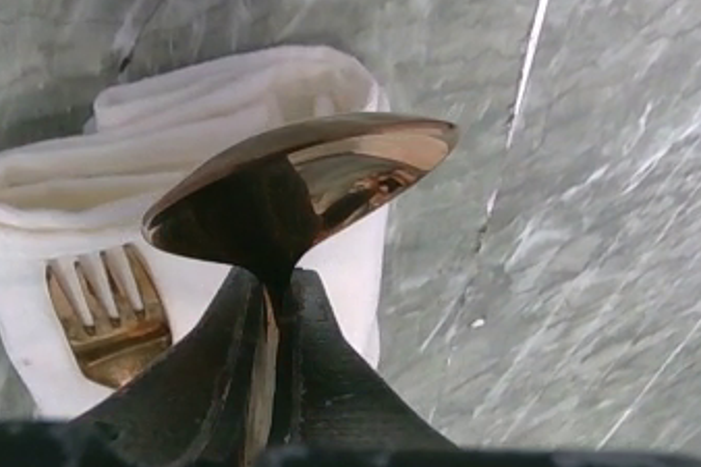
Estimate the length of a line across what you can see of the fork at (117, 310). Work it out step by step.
Real size ≈ 2.4 cm
Opposite edges: (64, 334), (157, 292)
Apparent size = √((157 - 64)² + (334 - 292)²) = 102 px
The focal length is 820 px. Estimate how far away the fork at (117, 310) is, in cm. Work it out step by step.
Depth = focal length × real size / apparent size = 820 × 2.4 / 102 = 19.3 cm
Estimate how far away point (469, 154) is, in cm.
23.1
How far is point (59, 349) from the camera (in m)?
0.188
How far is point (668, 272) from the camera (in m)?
0.323
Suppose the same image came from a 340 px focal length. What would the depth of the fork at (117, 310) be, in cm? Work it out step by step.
Depth = focal length × real size / apparent size = 340 × 2.4 / 102 = 8.0 cm
